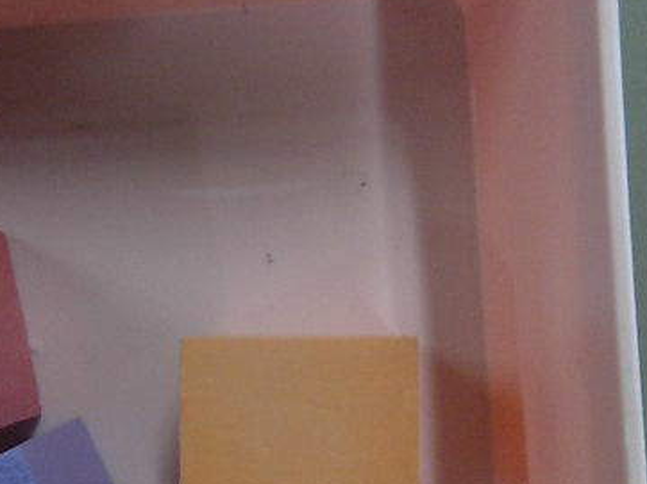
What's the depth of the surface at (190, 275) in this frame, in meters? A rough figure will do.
0.27 m from the camera.
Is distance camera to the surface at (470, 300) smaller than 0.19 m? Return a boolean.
False
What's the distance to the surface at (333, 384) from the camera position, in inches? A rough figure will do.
It's roughly 8 in from the lens.
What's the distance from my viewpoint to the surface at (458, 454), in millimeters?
That's 270 mm.
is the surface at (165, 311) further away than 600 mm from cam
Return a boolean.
False
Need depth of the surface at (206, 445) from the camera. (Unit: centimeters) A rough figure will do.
It's roughly 21 cm from the lens.
